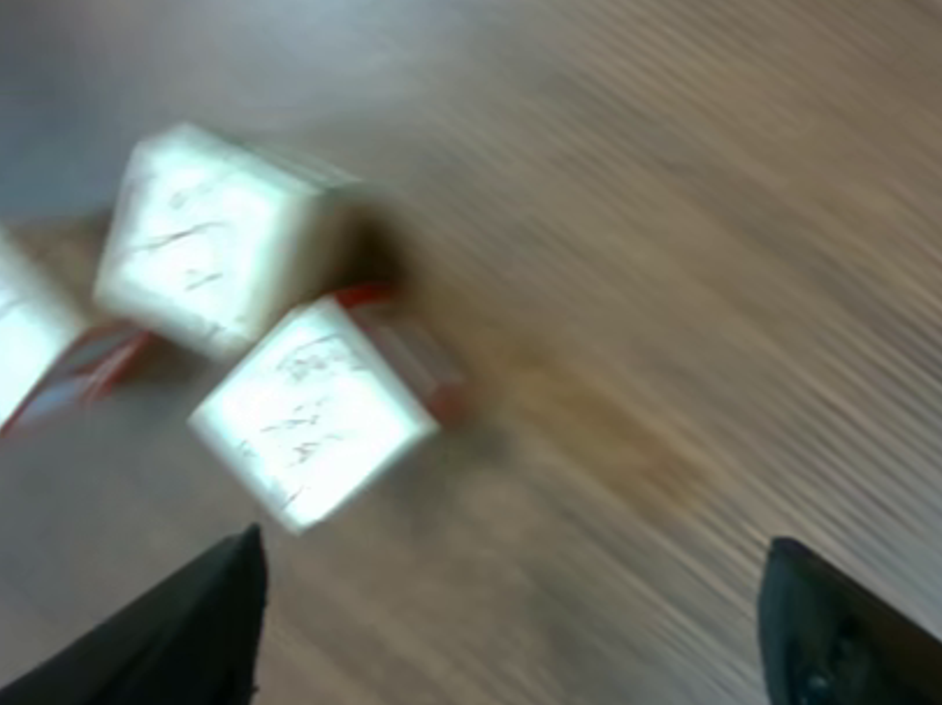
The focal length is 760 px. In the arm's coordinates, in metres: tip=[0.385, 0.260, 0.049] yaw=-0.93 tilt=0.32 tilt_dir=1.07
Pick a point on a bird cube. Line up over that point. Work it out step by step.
Bird cube: at (1, 344)
Where the gripper would land: (553, 429)
Offset right in the picture ≈ -0.098 m
Offset up in the picture ≈ 0.019 m
Picture right, in the arm's axes = (cos(yaw), sin(yaw)) = (cos(-0.93), sin(-0.93)) = (0.598, -0.802)
Picture up, in the arm's axes = (-sin(yaw), cos(yaw)) = (0.802, 0.598)
Move = offset right × picture right + offset up × picture up = -0.098 × (0.598, -0.802) + 0.019 × (0.802, 0.598) = (-0.043, 0.090) m
Target = tip + move = (0.385, 0.260) + (-0.043, 0.090) = (0.342, 0.350) m
Length of the move = √((-0.043)² + 0.090²) = 0.100 m
Already lined up (within 0.02 m)? 0.100 ≥ 0.02, so no
